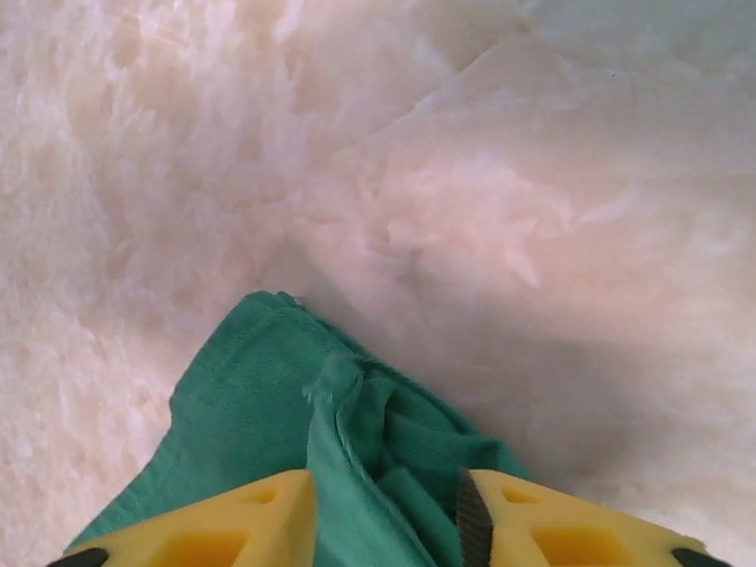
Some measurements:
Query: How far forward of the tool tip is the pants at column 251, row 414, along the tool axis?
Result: 13.3 cm
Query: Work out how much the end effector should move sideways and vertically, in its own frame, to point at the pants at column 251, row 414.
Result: left by 6.6 cm, then down by 8.7 cm
